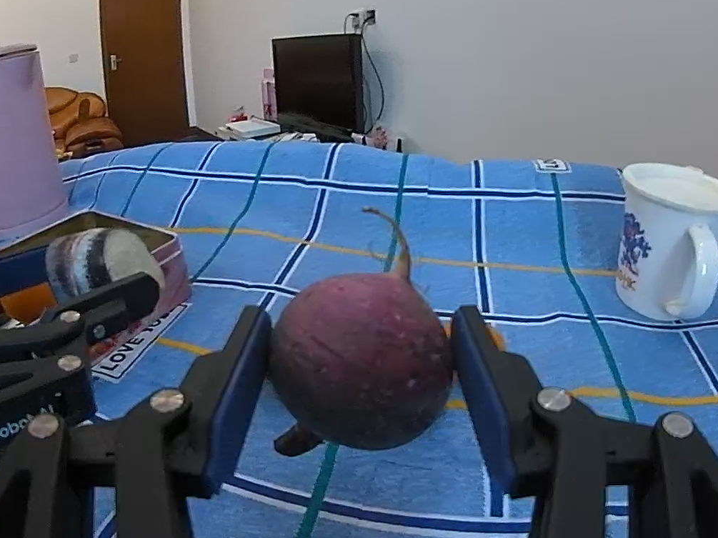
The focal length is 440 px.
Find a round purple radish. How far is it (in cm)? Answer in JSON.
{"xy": [363, 359], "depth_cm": 9.5}
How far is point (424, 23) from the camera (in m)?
1.64
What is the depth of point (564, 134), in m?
1.27
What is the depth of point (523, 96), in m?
1.36
